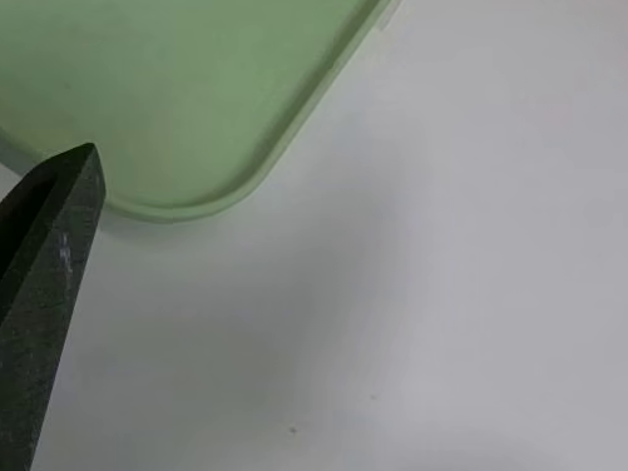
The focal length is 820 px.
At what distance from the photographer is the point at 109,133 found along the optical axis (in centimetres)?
23.3

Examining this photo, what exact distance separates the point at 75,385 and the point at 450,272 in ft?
0.378

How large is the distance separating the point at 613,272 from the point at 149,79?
16.4cm

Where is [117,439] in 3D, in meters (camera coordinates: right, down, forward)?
(-0.050, 0.052, 0.212)

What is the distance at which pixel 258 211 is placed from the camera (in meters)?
0.241

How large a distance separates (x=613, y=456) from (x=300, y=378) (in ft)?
0.341

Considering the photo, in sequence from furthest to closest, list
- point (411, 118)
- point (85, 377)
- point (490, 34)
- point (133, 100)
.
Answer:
1. point (490, 34)
2. point (411, 118)
3. point (133, 100)
4. point (85, 377)

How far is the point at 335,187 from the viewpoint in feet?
0.824

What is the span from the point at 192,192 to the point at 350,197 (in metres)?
0.049

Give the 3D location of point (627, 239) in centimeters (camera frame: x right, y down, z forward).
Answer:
(10.9, 0.1, 27.9)

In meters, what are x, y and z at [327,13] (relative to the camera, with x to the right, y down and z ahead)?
(0.005, -0.074, 0.266)

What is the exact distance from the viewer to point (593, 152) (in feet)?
0.937

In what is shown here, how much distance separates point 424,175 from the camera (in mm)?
261

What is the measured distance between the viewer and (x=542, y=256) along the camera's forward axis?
266 millimetres

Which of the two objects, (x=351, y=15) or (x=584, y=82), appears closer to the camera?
(x=351, y=15)

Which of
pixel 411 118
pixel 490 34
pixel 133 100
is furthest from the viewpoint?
pixel 490 34

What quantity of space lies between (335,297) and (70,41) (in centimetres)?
10.7

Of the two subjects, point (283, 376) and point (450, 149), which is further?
point (450, 149)

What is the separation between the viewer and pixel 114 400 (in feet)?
0.704

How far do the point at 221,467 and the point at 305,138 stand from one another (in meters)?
0.100

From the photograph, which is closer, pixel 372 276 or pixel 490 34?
pixel 372 276

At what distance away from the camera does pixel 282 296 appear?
0.775ft

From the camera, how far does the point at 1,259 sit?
0.311 feet
